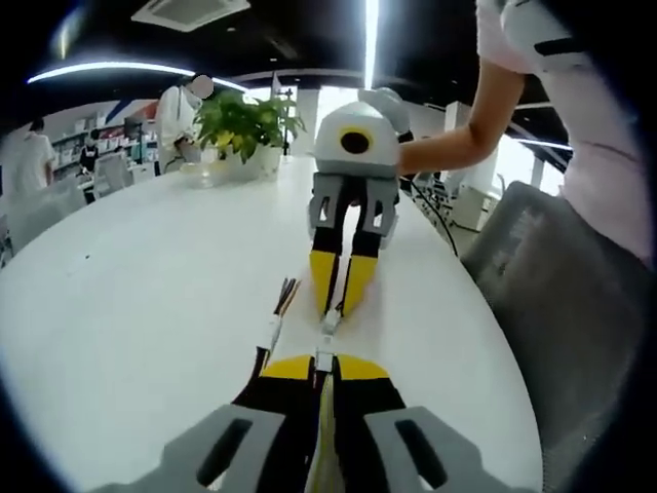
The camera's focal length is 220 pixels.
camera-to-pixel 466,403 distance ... 0.108 m
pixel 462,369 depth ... 0.137 m
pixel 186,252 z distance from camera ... 0.252 m
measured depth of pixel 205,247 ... 0.269 m
